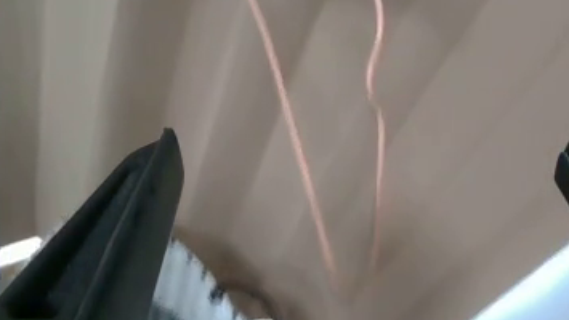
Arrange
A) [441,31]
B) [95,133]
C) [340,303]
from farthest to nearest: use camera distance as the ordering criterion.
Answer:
[340,303]
[95,133]
[441,31]

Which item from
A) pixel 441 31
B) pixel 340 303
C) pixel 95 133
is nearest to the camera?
pixel 441 31

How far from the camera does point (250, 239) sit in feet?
3.007

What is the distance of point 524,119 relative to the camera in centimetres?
65.3

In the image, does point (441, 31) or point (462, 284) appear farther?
point (462, 284)

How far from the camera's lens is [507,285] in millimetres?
892

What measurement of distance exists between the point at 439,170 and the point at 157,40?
419 millimetres

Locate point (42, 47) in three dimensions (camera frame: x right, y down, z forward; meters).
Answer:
(-0.315, -0.147, 0.720)

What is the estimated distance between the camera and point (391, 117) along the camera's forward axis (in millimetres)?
686

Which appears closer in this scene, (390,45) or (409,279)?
(390,45)

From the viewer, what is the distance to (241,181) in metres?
0.819

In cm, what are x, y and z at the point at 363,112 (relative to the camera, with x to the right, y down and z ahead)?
(10.5, -6.2, 68.6)

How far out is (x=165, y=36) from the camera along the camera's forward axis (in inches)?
26.02

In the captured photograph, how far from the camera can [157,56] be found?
68.5 centimetres

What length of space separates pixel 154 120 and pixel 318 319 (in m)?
0.556

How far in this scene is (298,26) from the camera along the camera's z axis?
2.011 ft

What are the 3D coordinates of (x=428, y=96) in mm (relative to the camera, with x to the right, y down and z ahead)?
(184, -80, 654)

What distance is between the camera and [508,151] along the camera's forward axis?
2.273ft

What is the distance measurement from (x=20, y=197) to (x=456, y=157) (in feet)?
2.515

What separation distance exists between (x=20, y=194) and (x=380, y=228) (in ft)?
2.111

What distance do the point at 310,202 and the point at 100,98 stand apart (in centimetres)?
34.0

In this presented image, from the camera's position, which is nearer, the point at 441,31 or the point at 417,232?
the point at 441,31

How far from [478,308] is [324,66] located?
1.990ft
